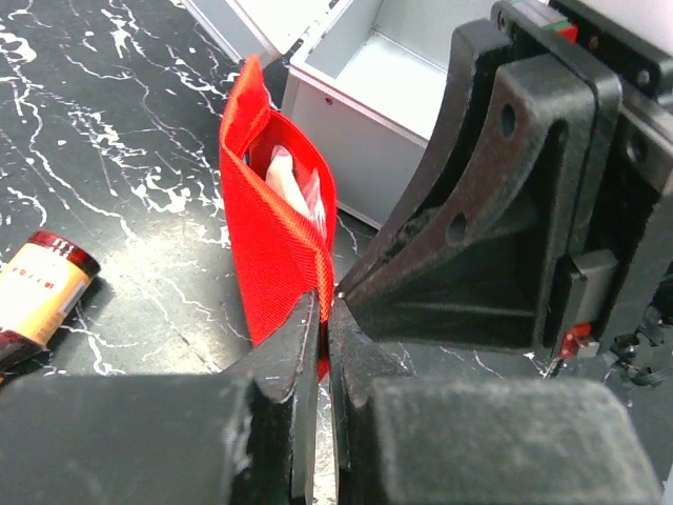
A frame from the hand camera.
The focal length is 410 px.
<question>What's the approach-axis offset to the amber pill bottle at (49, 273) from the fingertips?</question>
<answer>6.4 centimeters</answer>
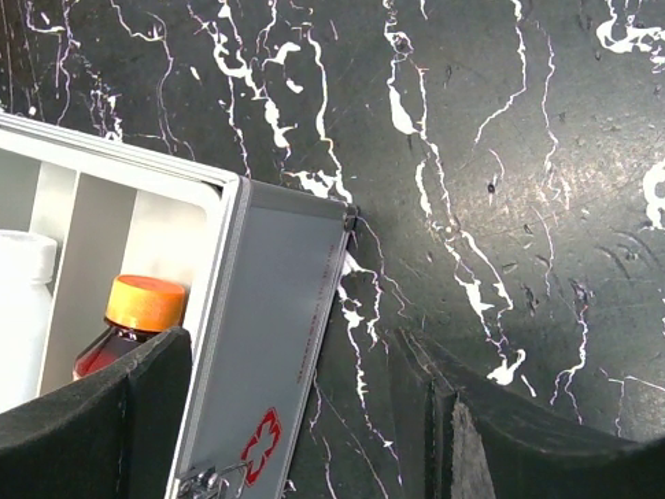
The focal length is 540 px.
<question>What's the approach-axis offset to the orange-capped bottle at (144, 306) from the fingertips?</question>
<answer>4.2 centimeters</answer>
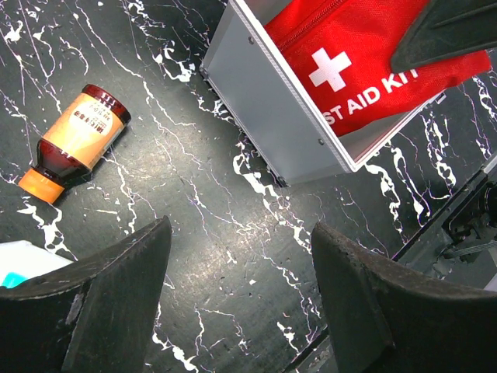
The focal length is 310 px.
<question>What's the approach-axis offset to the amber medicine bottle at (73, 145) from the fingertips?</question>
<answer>9.3 centimeters</answer>
